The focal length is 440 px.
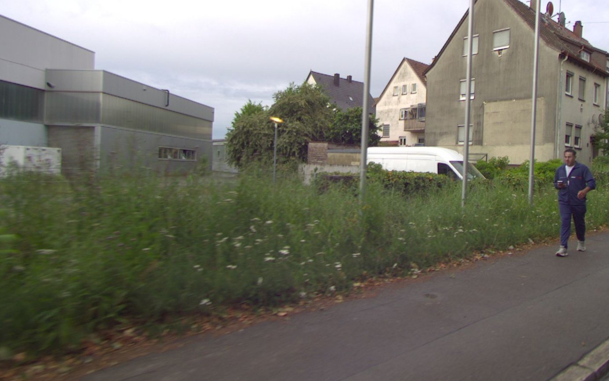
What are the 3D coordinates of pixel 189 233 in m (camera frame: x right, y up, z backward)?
(-1.36, -0.48, -5.31)

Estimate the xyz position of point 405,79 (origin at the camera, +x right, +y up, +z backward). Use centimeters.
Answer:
(1065, 1115, -4459)

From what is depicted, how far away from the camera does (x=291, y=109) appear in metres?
35.0

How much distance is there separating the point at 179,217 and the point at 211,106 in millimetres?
58210

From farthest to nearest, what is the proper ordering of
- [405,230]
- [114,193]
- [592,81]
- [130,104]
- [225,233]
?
[130,104] → [592,81] → [405,230] → [225,233] → [114,193]

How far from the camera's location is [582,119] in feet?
81.8

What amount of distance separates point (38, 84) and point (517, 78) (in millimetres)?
38599

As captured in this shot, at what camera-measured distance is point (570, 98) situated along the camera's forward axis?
23750 millimetres

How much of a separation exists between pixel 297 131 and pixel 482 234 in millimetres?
26963

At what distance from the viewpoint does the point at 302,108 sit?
34.6 m

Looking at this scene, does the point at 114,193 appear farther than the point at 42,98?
No

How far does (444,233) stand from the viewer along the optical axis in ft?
21.3

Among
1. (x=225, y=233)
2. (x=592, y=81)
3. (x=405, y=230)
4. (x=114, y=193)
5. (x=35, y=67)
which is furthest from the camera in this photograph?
(x=35, y=67)

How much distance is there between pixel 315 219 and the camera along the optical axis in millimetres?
5731

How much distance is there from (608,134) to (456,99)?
8898mm

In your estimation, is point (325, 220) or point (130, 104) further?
point (130, 104)

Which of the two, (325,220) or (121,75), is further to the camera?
(121,75)

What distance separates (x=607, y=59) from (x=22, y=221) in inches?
1398

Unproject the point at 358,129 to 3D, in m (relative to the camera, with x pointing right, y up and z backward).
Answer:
(4.07, 4.45, -32.68)

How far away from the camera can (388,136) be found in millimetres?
46588

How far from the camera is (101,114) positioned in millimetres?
39076

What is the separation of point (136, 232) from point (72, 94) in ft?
132

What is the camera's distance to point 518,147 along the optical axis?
24721 millimetres
